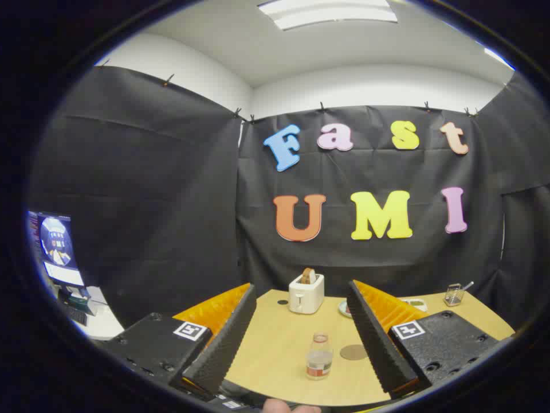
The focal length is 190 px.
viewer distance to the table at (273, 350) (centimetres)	43.8
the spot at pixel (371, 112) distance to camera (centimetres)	101.3
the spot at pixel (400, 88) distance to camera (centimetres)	110.6
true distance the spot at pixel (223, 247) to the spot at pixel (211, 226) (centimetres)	16.1
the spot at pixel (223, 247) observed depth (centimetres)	106.3
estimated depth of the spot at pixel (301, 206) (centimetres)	105.1
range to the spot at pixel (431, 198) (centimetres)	78.3
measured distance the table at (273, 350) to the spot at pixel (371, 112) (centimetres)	155.6
